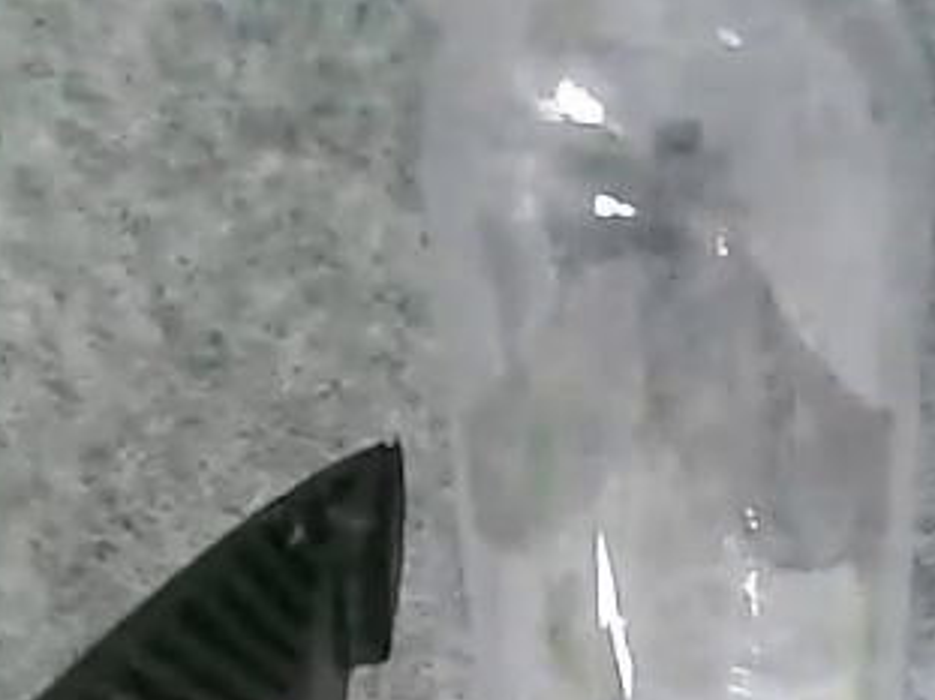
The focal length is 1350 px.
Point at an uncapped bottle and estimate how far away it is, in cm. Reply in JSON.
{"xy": [671, 310], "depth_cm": 12.7}
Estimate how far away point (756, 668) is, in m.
0.147
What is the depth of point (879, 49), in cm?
13.0
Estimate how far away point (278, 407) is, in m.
0.149
